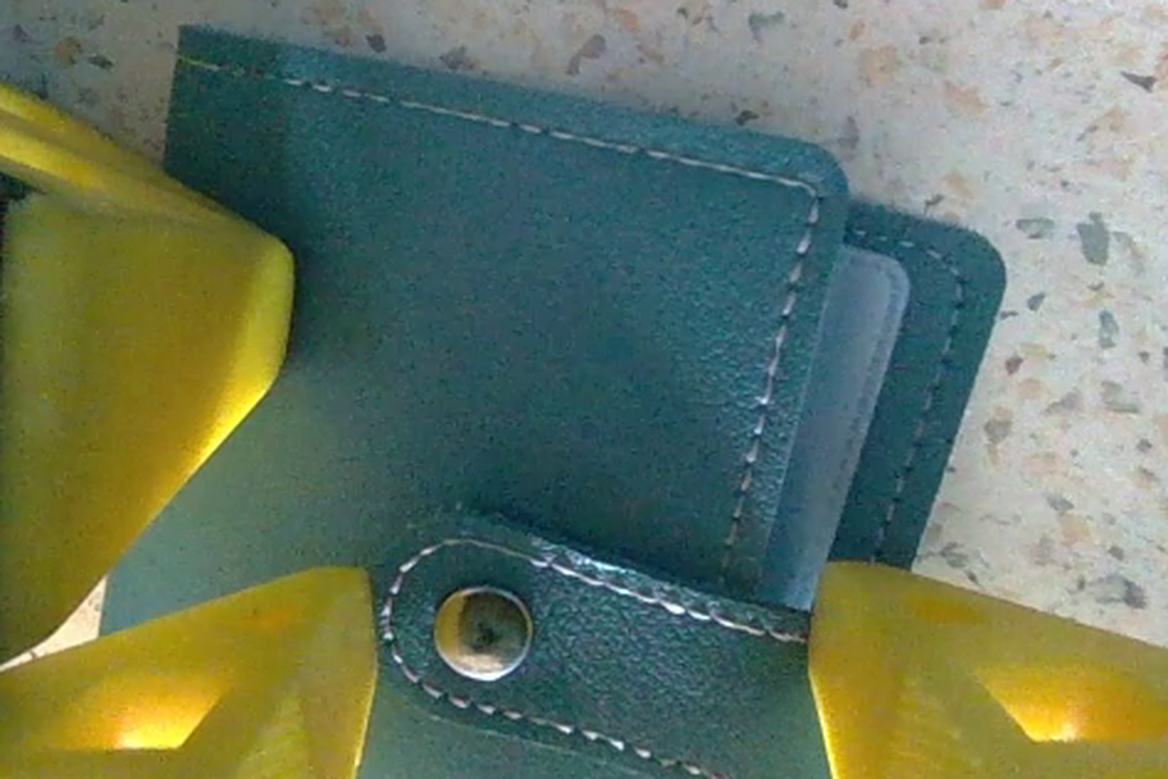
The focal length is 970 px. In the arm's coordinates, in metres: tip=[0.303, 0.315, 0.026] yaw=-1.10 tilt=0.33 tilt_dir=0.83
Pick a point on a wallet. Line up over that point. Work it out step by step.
Wallet: at (624, 334)
Spot straight below the gripper: (589, 609)
Offset right in the picture: about 0.003 m
Offset up in the picture: about 0.026 m
Picture right, in the arm's axes = (cos(yaw), sin(yaw)) = (cos(-1.10), sin(-1.10)) = (0.454, -0.891)
Picture up, in the arm's axes = (-sin(yaw), cos(yaw)) = (0.891, 0.454)
Move = offset right * picture right + offset up * picture up = 0.003 * (0.454, -0.891) + 0.026 * (0.891, 0.454) = (0.025, 0.009) m
Target = tip + move = (0.303, 0.315) + (0.025, 0.009) = (0.328, 0.324) m
Distance to move = sqrt(0.025^2 + 0.009^2) = 0.027 m
Lined up to begin with (within 0.02 m)? 0.027 >= 0.02, so no
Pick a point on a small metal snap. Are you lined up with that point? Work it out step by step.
Small metal snap: at (481, 624)
Spot straight below the gripper: (589, 609)
Offset right in the picture: about -0.011 m
Offset up in the picture: about -0.002 m
Picture right, in the arm's axes = (cos(yaw), sin(yaw)) = (cos(-1.10), sin(-1.10)) = (0.454, -0.891)
Picture up, in the arm's axes = (-sin(yaw), cos(yaw)) = (0.891, 0.454)
Move = offset right * picture right + offset up * picture up = -0.011 * (0.454, -0.891) + (-0.002) * (0.891, 0.454) = (-0.007, 0.009) m
Target = tip + move = (0.303, 0.315) + (-0.007, 0.009) = (0.296, 0.324) m
Distance to move = sqrt((-0.007)^2 + 0.009^2) = 0.011 m
Lined up (within 0.02 m)? 0.011 < 0.02, so yes
